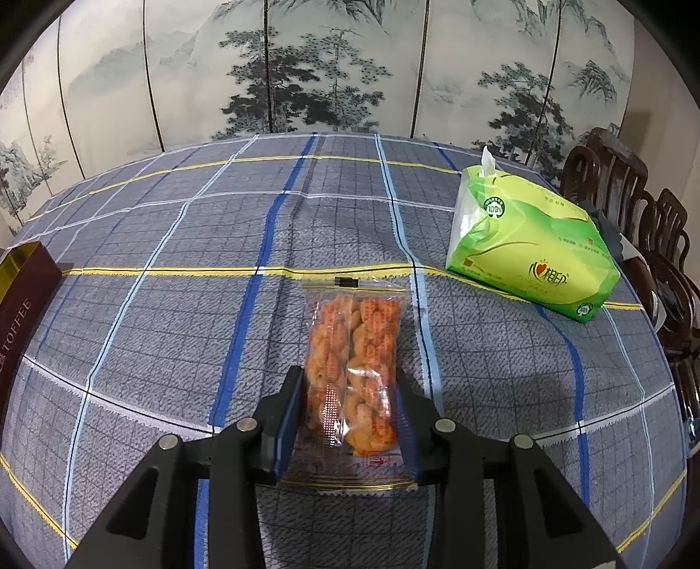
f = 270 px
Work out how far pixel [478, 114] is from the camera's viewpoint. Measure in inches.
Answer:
Depth: 27.4 in.
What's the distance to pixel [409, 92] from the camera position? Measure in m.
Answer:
Maybe 0.671 m.
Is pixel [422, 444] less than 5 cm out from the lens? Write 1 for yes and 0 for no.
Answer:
0
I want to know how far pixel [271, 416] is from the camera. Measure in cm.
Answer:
7.8 cm from the camera.
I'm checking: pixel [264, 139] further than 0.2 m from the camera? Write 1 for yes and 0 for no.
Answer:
1
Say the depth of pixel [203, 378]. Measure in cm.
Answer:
12.3 cm from the camera.
